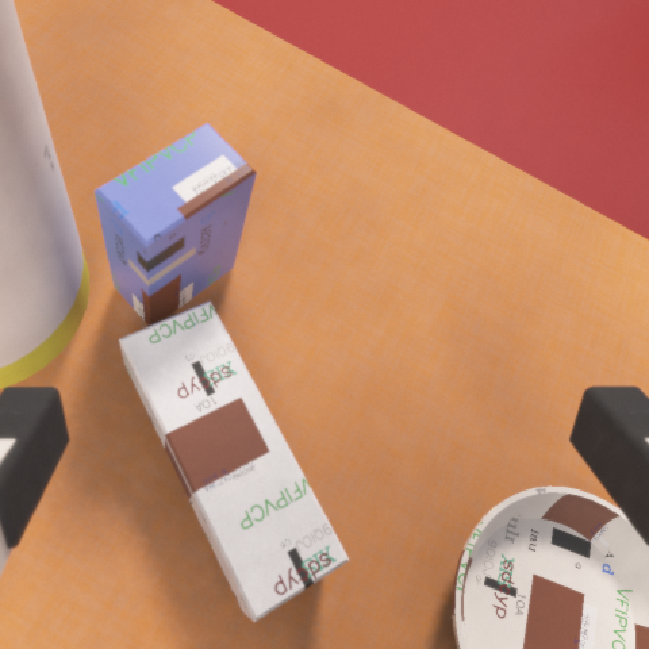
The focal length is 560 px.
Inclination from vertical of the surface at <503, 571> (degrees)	90 deg
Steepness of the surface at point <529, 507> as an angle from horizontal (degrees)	54 deg
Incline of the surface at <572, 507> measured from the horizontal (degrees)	59 deg
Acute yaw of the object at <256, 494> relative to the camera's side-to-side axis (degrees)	59 deg
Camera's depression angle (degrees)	64 deg
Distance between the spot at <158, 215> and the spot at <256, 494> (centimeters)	7 centimetres
